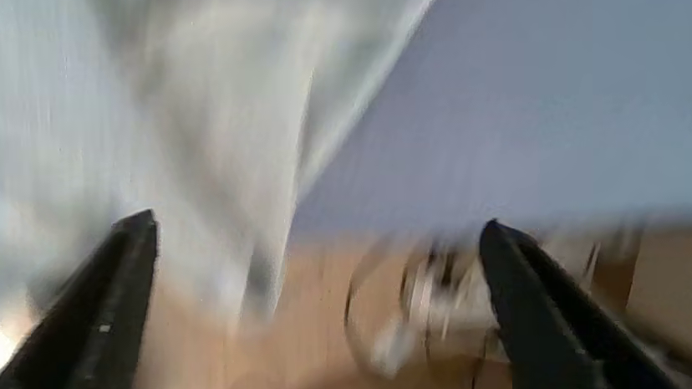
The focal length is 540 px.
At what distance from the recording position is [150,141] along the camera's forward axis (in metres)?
0.174

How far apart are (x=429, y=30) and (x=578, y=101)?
0.249 ft

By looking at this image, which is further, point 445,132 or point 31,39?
point 445,132

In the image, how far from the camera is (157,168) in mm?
178

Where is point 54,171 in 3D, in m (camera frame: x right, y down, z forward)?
(-0.095, -0.008, 0.166)

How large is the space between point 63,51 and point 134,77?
22 millimetres

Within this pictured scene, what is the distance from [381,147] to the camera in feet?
0.687

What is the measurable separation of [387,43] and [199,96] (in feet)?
0.219

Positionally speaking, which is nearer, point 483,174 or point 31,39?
point 31,39

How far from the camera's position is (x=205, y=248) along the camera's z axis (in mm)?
198

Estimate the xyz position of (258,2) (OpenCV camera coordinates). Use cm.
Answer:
(-2.8, -5.9, 17.0)

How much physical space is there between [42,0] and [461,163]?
0.159 metres

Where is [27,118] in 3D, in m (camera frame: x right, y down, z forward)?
(-0.099, -0.024, 0.157)

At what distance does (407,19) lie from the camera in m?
0.191

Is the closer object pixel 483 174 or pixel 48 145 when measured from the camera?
pixel 48 145

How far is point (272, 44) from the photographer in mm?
176

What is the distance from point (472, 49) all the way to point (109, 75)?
0.126 metres

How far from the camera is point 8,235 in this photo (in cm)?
16.9

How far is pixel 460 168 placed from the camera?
227mm

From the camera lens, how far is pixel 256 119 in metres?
0.185

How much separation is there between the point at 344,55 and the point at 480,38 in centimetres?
5.2
